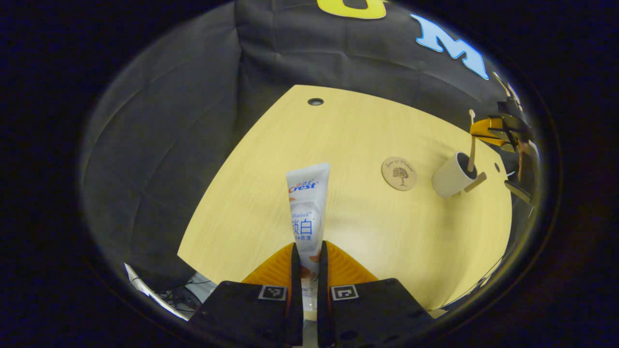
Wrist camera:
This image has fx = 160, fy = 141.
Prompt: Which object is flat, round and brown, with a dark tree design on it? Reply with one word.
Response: Coaster

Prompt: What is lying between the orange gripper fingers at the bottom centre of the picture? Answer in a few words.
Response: A tube of toothpaste

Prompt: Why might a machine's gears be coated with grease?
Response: Grease reduces friction and wear between the gear teeth as they turn.

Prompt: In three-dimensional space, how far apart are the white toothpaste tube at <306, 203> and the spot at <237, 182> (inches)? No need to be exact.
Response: 12 in

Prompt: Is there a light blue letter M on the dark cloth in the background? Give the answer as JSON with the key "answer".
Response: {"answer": "yes"}

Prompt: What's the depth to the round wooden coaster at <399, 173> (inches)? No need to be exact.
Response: 14 in

